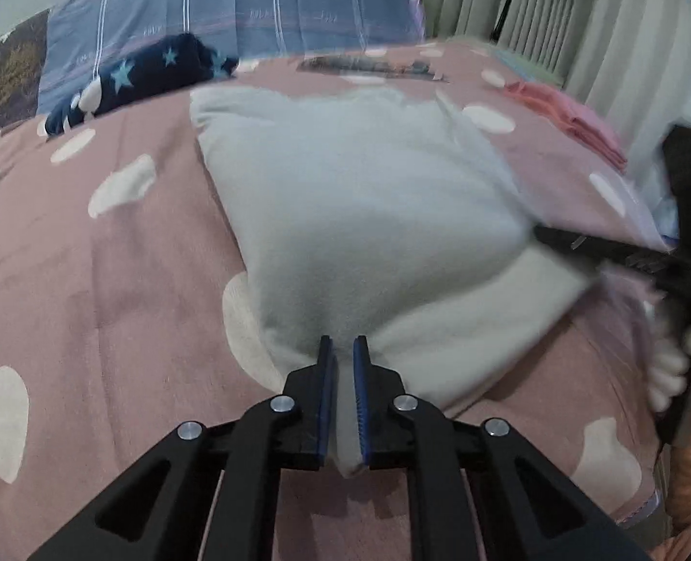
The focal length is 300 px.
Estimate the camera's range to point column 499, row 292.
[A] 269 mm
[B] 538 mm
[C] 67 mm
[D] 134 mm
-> D
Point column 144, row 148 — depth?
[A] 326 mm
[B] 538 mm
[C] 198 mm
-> C
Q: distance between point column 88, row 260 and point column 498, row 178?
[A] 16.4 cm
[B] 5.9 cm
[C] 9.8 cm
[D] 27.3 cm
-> D
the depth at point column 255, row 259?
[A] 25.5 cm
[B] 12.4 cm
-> B
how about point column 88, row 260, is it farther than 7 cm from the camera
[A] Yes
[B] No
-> A
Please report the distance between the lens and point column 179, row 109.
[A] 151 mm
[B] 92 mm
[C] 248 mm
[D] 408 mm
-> C
